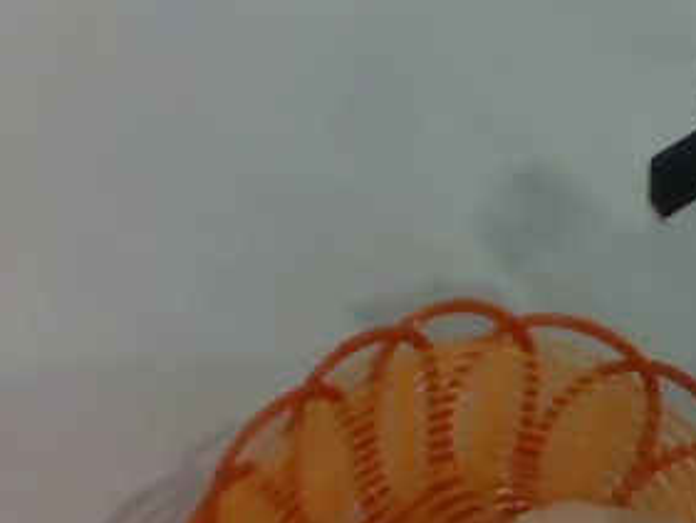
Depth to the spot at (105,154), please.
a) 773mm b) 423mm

b)

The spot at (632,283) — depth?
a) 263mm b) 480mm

b)

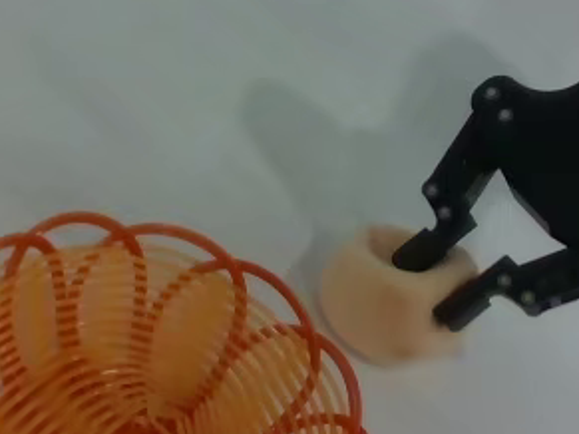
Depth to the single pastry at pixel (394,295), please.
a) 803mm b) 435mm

b)

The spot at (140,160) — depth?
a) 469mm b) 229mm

a)

